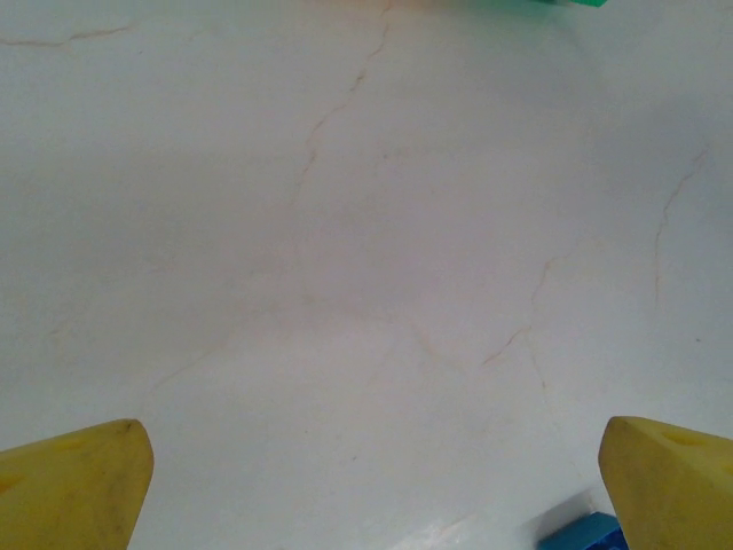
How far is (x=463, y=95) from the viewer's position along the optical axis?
0.30 m

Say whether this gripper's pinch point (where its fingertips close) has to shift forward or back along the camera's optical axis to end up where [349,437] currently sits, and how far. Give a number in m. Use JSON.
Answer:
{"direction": "forward", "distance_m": 0.123}

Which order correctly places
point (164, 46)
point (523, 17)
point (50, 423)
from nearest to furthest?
point (50, 423)
point (164, 46)
point (523, 17)

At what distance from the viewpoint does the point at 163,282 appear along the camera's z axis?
0.20m

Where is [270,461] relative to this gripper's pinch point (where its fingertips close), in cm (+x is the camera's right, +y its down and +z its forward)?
(-4.5, 4.9, 10.7)

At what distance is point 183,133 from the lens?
0.22 meters

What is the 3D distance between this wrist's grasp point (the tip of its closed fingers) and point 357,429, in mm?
132

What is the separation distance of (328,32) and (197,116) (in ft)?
0.32

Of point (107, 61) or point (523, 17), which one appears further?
point (523, 17)

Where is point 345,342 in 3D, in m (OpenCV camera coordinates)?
(-0.011, 0.034, 0.226)

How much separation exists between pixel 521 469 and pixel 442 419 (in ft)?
0.19

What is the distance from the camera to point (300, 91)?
249mm

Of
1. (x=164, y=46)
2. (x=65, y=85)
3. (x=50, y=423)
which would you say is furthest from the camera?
(x=164, y=46)

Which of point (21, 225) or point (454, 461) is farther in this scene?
point (454, 461)

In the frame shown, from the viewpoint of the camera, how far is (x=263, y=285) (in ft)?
0.71

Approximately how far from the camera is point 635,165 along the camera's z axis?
35.1 cm

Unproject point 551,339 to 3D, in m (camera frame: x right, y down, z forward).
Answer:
(0.114, 0.041, 0.279)

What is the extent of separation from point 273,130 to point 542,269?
185 mm

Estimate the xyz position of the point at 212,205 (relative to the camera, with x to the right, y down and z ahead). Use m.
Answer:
(-0.074, -0.033, 0.216)

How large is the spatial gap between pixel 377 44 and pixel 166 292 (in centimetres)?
19.5

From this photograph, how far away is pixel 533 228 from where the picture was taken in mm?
293

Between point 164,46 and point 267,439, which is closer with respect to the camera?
point 267,439

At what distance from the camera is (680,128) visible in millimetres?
388

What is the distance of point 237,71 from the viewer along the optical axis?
0.776ft

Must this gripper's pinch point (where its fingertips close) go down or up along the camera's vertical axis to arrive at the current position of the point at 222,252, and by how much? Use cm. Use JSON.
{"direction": "up", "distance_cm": 4.5}

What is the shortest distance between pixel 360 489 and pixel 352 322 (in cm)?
8.0

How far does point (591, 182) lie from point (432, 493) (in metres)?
0.24
